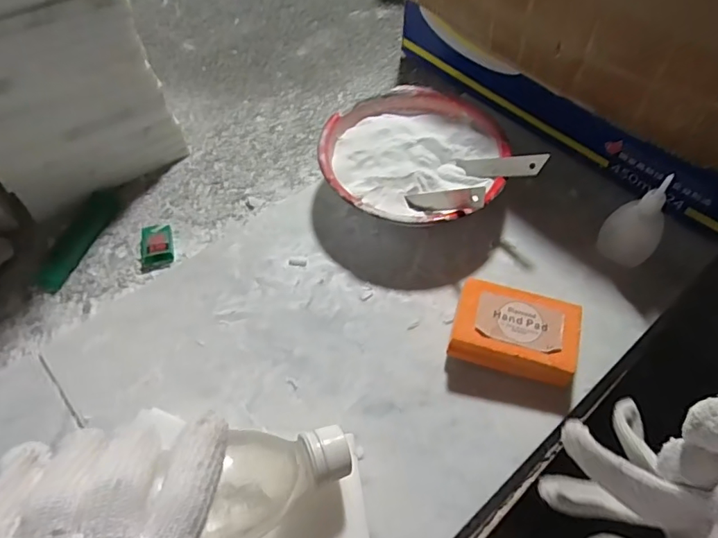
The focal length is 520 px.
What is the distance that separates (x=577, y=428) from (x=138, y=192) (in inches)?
17.63

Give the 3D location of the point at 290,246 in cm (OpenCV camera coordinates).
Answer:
(-6.0, -2.0, 46.5)

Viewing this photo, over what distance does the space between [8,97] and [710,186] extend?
0.571 m

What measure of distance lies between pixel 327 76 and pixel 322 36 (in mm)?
80

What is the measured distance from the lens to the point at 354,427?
375 mm

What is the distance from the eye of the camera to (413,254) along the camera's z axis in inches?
18.01

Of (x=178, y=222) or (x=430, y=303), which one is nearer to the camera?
(x=430, y=303)

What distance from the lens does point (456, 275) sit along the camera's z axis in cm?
44.2

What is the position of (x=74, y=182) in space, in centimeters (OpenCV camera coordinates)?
(-25.7, -7.8, 49.4)

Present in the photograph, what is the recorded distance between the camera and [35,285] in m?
0.463

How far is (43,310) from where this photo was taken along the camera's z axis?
0.450 meters

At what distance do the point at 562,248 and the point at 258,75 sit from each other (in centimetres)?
40.0

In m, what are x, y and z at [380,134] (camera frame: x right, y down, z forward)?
(0.021, -0.128, 0.492)

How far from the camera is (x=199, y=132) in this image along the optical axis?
0.568 meters

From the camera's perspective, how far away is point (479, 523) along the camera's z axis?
0.348m

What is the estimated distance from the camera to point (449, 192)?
0.460 m

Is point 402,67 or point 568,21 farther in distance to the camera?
point 402,67

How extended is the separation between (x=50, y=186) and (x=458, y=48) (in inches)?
16.32

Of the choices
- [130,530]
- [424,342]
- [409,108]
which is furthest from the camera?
[409,108]

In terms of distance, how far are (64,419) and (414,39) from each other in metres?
0.504

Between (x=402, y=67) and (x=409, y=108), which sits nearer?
(x=409, y=108)

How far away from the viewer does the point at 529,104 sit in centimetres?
51.4

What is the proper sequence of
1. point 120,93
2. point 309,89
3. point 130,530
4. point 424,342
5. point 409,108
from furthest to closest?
point 309,89 > point 409,108 > point 120,93 > point 424,342 > point 130,530
